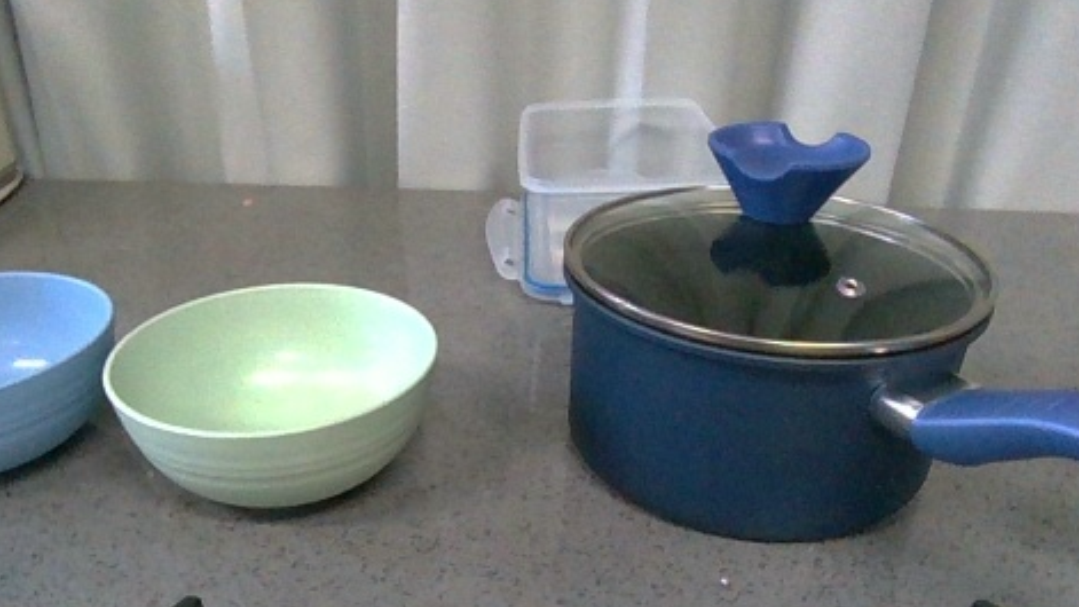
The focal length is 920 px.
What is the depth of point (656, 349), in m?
0.33
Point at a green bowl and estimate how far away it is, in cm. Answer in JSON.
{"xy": [269, 395], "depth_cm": 42.4}
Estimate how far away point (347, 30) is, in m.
0.71
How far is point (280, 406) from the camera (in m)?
0.42
